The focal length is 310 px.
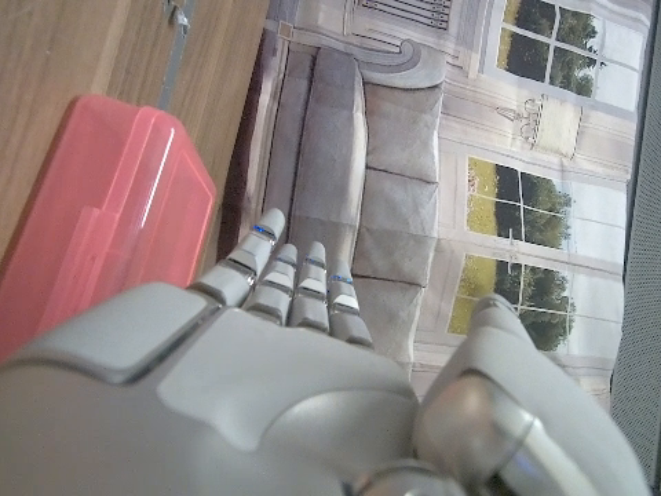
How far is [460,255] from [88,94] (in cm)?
54.7

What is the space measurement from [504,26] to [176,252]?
2.542ft

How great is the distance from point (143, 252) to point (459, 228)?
0.527m

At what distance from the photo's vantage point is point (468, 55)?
625 mm

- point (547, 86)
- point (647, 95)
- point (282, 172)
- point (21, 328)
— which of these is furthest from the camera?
point (647, 95)

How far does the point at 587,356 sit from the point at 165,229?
81.1cm

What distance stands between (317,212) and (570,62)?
66.5cm

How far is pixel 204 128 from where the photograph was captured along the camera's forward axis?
420 mm

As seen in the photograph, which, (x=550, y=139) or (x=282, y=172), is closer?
(x=282, y=172)

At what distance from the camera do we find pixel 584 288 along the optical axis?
0.600 metres

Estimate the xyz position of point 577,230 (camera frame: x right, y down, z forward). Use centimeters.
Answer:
(54.4, -3.6, 61.1)

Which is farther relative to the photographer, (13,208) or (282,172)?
(282,172)

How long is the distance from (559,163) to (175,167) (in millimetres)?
774

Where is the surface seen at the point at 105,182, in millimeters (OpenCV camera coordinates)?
(-122, -33, 186)

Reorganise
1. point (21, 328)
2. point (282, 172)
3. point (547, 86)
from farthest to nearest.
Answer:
point (547, 86) > point (282, 172) > point (21, 328)

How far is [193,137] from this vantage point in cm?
38.7

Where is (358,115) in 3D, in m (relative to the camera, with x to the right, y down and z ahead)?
(0.059, -0.237, 0.597)

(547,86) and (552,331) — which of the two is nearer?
(552,331)

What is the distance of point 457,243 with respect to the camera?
1.868 ft

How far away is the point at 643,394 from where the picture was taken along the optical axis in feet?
3.414

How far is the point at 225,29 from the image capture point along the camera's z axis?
0.418m

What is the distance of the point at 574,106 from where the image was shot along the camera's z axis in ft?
2.126

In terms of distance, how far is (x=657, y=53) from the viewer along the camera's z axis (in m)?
1.325
